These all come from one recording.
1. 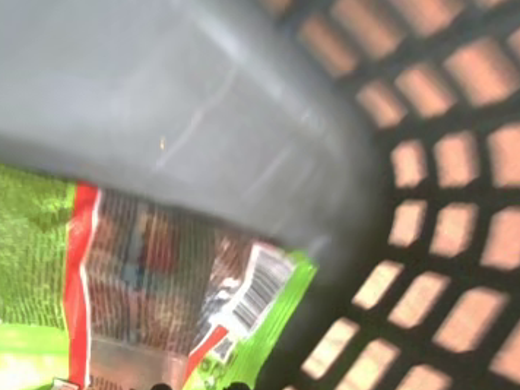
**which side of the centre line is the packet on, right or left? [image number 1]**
left

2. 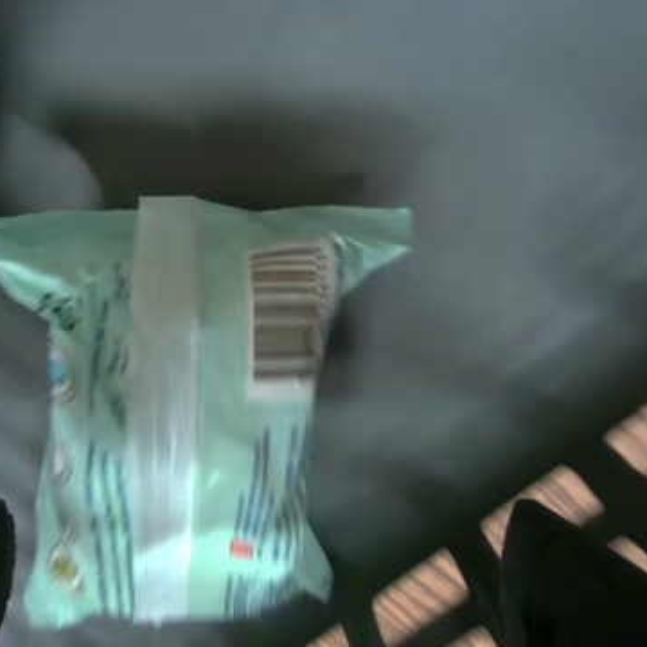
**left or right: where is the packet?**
left

